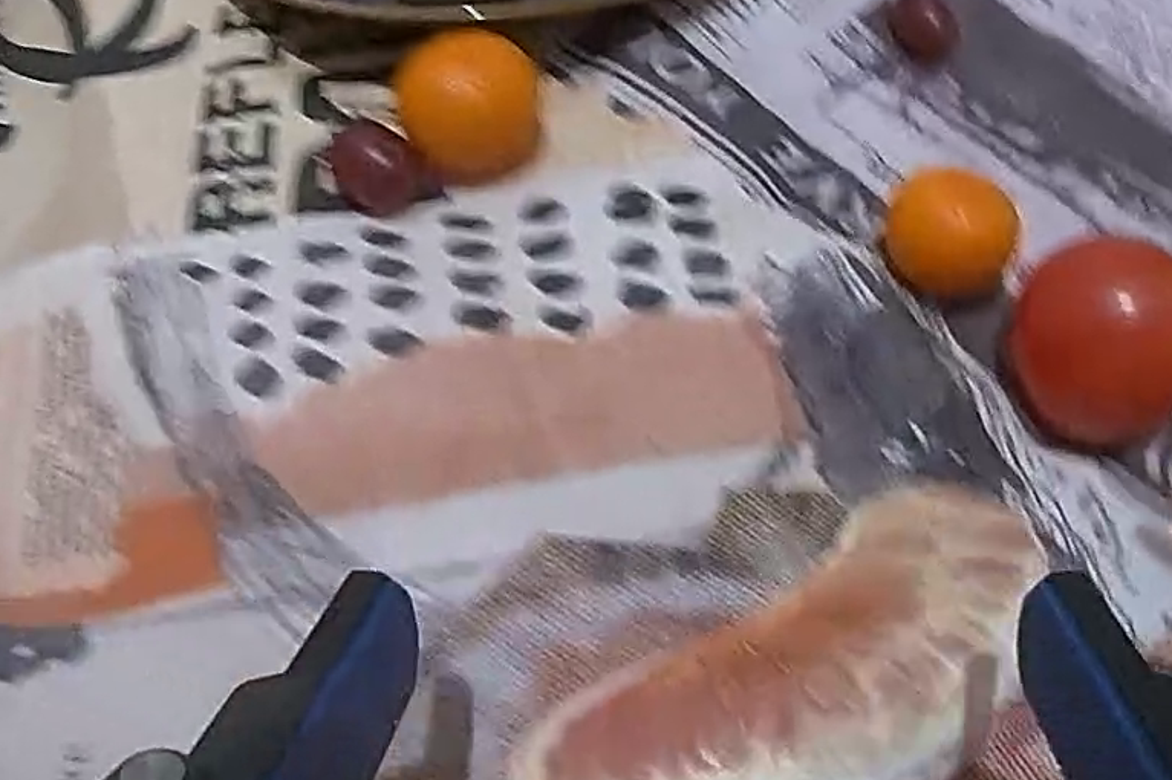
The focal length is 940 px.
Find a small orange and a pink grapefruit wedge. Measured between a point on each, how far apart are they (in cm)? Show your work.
Small orange: at (952, 228), depth ≈ 21.7 cm
Pink grapefruit wedge: at (796, 696), depth ≈ 13.9 cm
Gap in the image plane ≈ 9.2 cm
Depth gap = 21.7 - 13.9 = 7.8 cm
Total distance = √(gap in the image plane² + depth gap²) = √(9.2² + 7.8²) = 12.1 cm
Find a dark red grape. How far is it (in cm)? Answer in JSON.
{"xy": [375, 164], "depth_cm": 21.5}
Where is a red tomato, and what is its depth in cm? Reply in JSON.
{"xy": [1110, 337], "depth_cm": 18.9}
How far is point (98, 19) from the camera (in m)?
0.25
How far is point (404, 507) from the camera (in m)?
0.18
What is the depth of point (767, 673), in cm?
14.4
